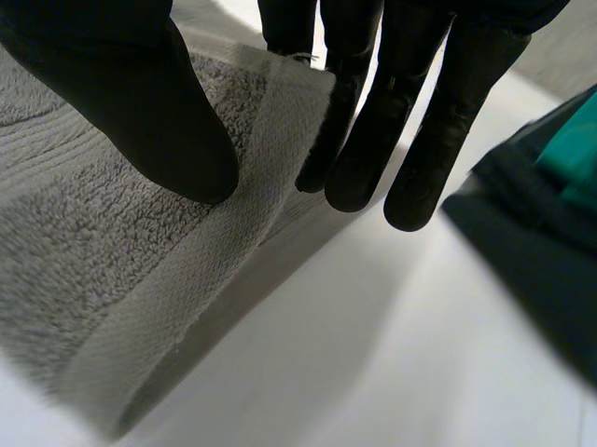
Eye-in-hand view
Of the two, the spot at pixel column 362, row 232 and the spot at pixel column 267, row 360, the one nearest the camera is the spot at pixel column 267, row 360.
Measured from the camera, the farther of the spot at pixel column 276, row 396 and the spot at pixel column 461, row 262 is the spot at pixel column 461, row 262.
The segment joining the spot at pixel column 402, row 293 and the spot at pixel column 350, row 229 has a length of 4.8 cm.
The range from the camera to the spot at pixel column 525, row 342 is 20.8 cm.
